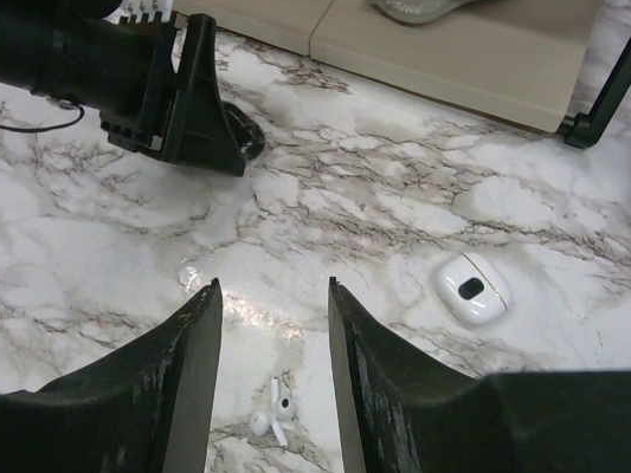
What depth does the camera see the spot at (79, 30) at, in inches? 10 in, roughly.
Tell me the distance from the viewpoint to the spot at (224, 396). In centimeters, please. Close to 34 cm.
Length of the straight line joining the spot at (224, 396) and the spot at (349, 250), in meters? They're about 0.15 m apart.
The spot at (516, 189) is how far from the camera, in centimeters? The camera is 40 cm from the spot at (516, 189).
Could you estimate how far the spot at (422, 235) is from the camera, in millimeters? 383 mm from the camera.
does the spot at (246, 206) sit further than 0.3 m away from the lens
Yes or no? Yes.
